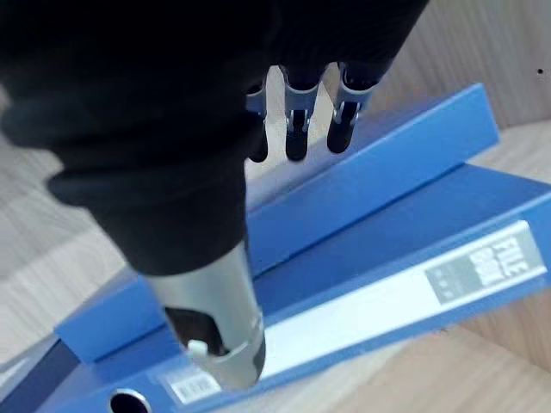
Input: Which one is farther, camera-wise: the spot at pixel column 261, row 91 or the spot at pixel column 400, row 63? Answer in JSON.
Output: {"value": "spot at pixel column 400, row 63"}
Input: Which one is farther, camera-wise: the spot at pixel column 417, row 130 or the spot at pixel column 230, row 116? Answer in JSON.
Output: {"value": "spot at pixel column 417, row 130"}
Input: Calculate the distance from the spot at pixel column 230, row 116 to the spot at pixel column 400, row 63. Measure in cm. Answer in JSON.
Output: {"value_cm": 35.6}
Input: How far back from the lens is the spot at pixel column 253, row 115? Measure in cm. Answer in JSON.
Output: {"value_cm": 5.8}
